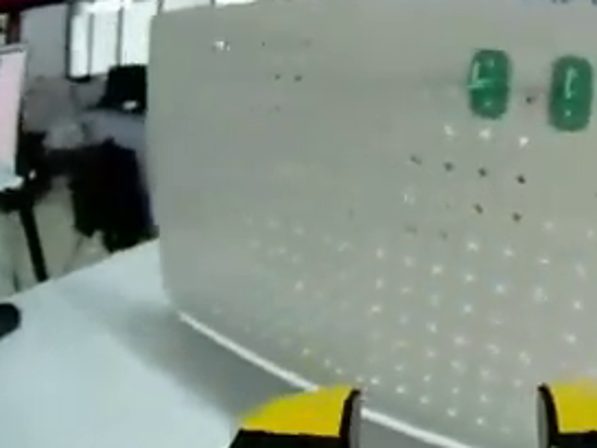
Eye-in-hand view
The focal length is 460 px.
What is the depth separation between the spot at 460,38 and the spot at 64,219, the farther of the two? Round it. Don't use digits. Two hundred eighty-three centimetres.
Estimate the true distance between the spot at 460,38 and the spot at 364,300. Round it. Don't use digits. Twenty-two centimetres.
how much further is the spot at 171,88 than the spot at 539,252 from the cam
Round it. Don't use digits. Twenty-one centimetres.
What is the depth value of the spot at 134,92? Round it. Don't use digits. Two hundred eighty-nine centimetres.
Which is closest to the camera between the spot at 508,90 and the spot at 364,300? The spot at 508,90.
